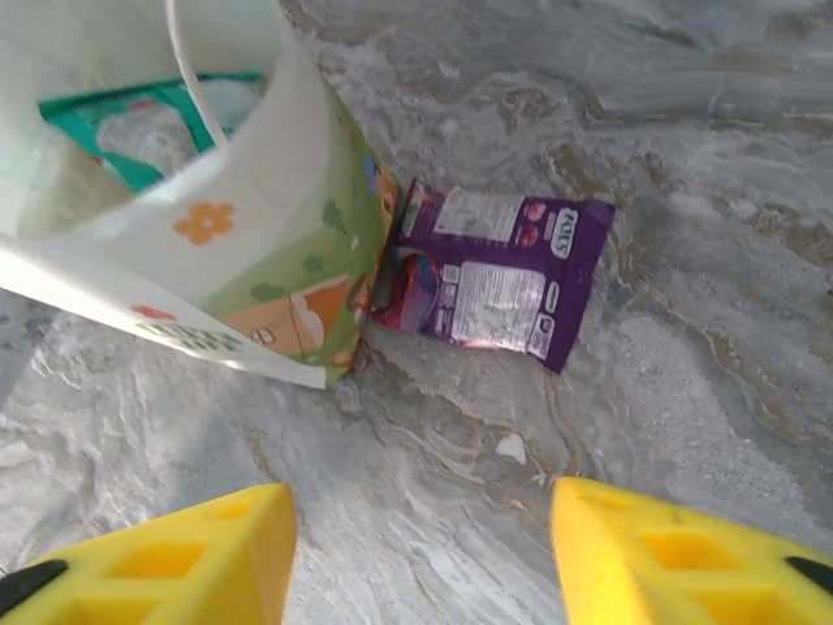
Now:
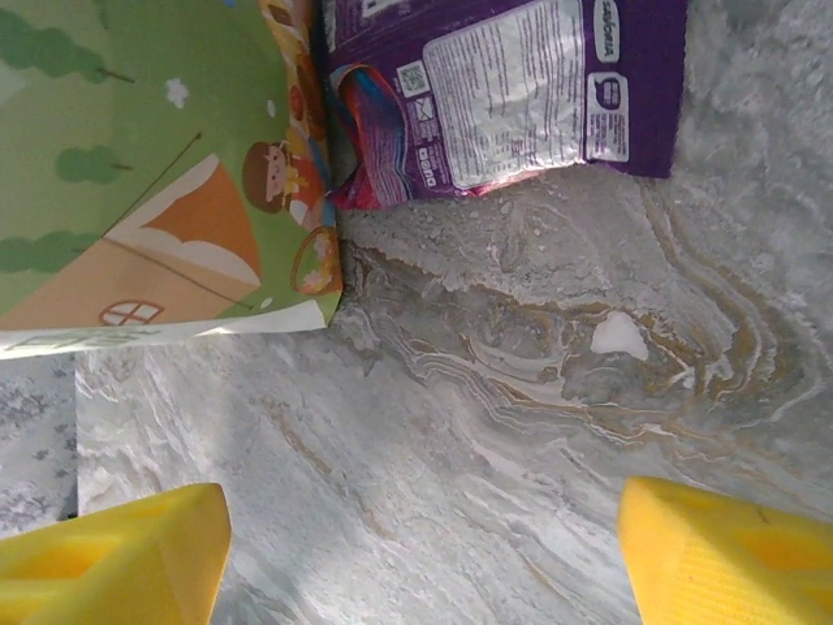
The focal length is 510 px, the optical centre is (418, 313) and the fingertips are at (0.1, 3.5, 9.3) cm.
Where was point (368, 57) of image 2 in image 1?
[430, 252]
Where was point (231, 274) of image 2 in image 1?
[313, 335]
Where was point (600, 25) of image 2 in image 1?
[550, 294]
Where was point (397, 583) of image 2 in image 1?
[310, 583]
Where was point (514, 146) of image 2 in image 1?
[492, 329]
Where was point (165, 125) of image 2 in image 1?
[343, 255]
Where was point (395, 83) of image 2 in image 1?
[440, 271]
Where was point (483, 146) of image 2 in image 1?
[475, 322]
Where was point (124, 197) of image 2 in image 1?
[310, 280]
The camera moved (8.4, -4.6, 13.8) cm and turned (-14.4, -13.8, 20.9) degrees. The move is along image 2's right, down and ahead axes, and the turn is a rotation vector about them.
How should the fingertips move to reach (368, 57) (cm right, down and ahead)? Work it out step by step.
Same point in image 1: (430, 252)
Lens distortion: small
With the camera's turn undone = (430, 252) rotated by (14.4, 13.8, -20.9) degrees = (509, 89)
Parallax in x = 509 - 368 = 141 px
Pixels from centre = 509 - 418 = 91 px
Depth = (focal length * move right - pixels from centre * move ahead) / parallax = (510 * 8.4 - 91 * 13.8) / 141 = (4284 - 1255.8) / 141 = 3028.2 / 141 = 21.5 cm
Right of the camera = (x - centre x) * depth / focal length = (368 - 418) * 21.5 / 510 = -2.1 cm
Down from the camera = (y - centre y) * depth / focal length = (57 - 313) * 21.5 / 510 = -10.8 cm
Offset = (right, down, depth) - fingertips = (-2.1, -10.8, 21.5) - (0.1, 3.5, 9.3) = (-2.2, -14.3, 12.2) cm
Between the fingers? no
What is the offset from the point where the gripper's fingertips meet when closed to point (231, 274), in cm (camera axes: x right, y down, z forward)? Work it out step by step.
Same point in image 1: (313, 335)
Lens distortion: small
With the camera's turn undone = (313, 335) rotated by (14.4, 13.8, -20.9) degrees = (426, 222)
Parallax in x = 426 - 231 = 195 px
Pixels from centre = 426 - 418 = 8 px
Depth = (focal length * move right - pixels from centre * move ahead) / parallax = (510 * 8.4 - 8 * 13.8) / 195 = (4284 - 110.4) / 195 = 4173.6 / 195 = 21.4 cm
Right of the camera = (x - centre x) * depth / focal length = (231 - 418) * 21.4 / 510 = -7.8 cm
Down from the camera = (y - centre y) * depth / focal length = (274 - 313) * 21.4 / 510 = -1.6 cm
Offset = (right, down, depth) - fingertips = (-7.8, -1.6, 21.4) - (0.1, 3.5, 9.3) = (-7.9, -5.1, 12.1) cm
Between the fingers? no
